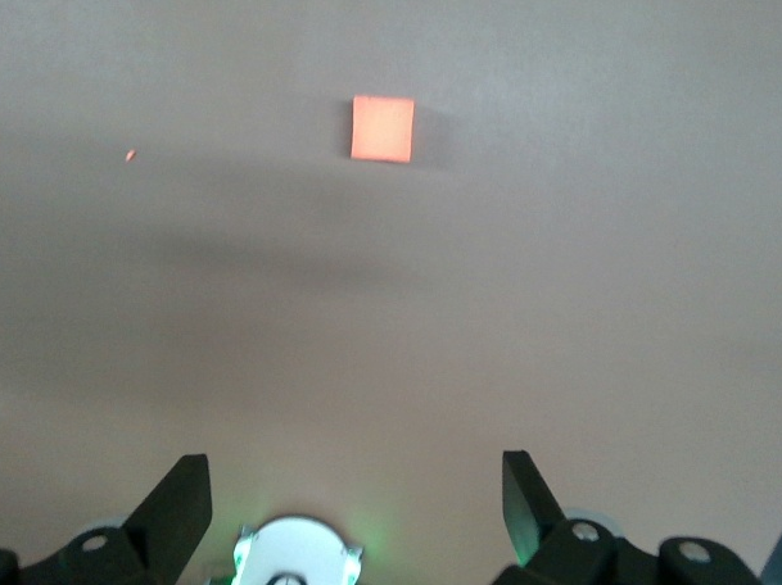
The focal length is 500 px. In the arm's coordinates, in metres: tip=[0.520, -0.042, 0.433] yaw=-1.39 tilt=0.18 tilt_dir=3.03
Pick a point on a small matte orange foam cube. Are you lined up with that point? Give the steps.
Small matte orange foam cube: pixel (382, 119)
Going straight down, the gripper lands at: (396, 223)
Error right in the picture ≈ -0.014 m
Error up in the picture ≈ 0.116 m
Picture right, in the arm's axes = (cos(yaw), sin(yaw)) = (cos(-1.39), sin(-1.39)) = (0.180, -0.984)
Picture up, in the arm's axes = (-sin(yaw), cos(yaw)) = (0.984, 0.180)
Move = error right × picture right + error up × picture up = -0.014 × (0.180, -0.984) + 0.116 × (0.984, 0.180) = (0.112, 0.035) m
Goal = tip + move = (0.520, -0.042) + (0.112, 0.035) = (0.632, -0.007) m
Distance to move = √(0.112² + 0.035²) = 0.117 m
Lined up (within 0.02 m)? 0.117 ≥ 0.02, so no
